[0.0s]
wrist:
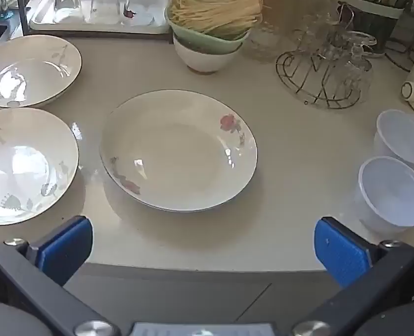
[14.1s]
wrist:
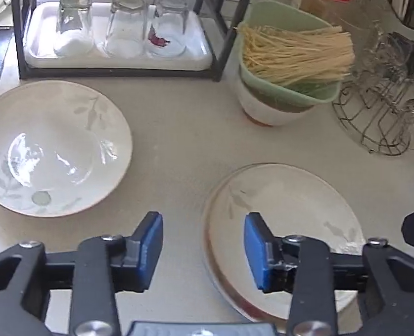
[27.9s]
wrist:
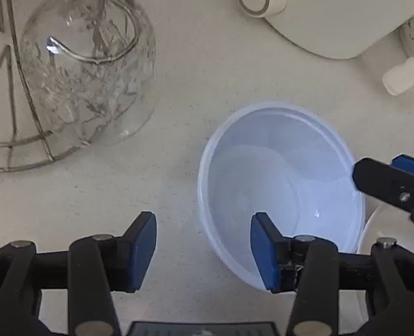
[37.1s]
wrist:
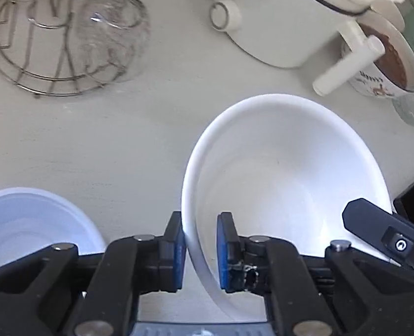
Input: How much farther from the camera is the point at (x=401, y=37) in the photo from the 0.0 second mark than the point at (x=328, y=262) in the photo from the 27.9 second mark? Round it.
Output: 29 inches
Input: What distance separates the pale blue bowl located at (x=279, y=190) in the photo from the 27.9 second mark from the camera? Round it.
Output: 11 inches
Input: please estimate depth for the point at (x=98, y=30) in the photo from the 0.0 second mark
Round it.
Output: 25 inches
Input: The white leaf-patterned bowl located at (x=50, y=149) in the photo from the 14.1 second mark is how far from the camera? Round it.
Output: 16 inches
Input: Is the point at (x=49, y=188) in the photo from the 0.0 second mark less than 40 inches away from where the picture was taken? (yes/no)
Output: yes
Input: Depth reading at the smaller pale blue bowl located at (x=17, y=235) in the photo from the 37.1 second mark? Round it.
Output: 11 inches
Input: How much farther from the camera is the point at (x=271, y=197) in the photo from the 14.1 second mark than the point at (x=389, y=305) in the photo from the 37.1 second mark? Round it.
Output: 15 inches
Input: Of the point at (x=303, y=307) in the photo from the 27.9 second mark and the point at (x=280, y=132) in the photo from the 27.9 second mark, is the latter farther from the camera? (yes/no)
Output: yes
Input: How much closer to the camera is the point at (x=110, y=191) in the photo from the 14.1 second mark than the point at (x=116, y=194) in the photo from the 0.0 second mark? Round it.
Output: 3 inches
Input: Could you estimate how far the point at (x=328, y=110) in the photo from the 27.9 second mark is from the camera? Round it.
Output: 12 inches
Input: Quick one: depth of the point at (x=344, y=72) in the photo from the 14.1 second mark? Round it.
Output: 17 inches
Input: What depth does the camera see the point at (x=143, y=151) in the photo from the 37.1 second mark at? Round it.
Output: 14 inches
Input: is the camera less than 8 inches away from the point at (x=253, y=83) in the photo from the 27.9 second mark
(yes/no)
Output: no
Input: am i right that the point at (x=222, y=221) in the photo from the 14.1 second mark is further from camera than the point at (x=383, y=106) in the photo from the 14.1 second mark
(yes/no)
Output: no
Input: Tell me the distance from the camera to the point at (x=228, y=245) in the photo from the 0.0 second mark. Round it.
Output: 17 inches
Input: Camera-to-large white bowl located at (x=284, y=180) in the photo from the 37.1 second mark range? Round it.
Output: 8 inches
